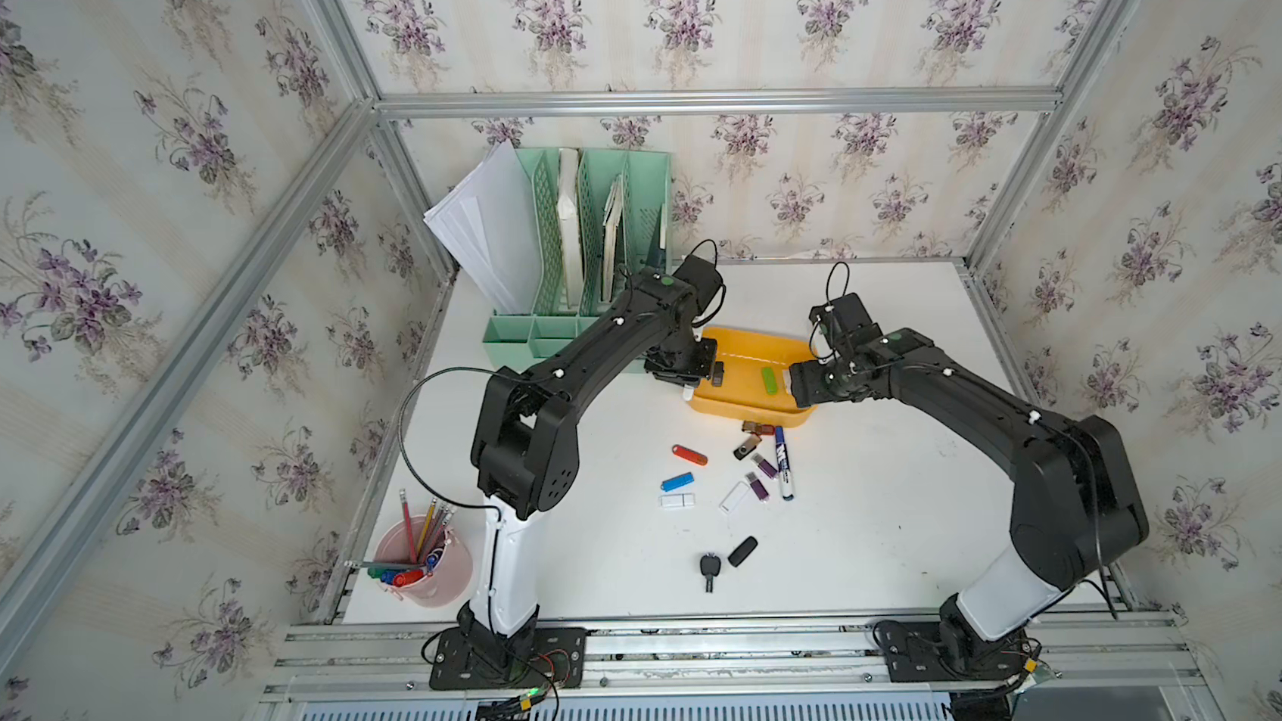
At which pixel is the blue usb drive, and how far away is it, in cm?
(685, 480), 90.7 cm
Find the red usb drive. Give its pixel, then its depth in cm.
(686, 453), 95.2 cm
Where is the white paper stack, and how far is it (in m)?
(491, 219), 0.960 m
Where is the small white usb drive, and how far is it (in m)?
(667, 501), 0.884 m
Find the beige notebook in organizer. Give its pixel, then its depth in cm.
(613, 209), 102.3 cm
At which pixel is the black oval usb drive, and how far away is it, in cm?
(750, 543), 84.5 cm
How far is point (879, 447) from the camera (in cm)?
95.6
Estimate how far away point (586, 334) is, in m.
0.590
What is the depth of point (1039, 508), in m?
0.461
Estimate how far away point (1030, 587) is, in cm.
53.2
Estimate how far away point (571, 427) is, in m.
0.514
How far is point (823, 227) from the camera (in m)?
1.222
